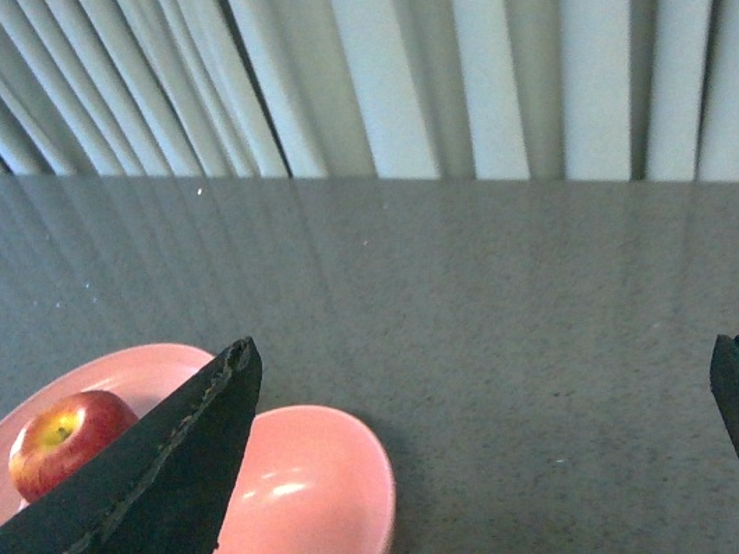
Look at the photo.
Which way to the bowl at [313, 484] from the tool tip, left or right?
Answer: Left.
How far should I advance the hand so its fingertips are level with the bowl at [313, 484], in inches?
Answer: Approx. 5.6 in.
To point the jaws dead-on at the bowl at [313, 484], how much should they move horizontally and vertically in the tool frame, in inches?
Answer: Left: 3.1 in and down: 9.7 in.
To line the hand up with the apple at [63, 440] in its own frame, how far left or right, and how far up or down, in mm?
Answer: Left: 236 mm and down: 222 mm.
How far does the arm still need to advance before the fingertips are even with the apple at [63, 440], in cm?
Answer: Approx. 15.7 cm.
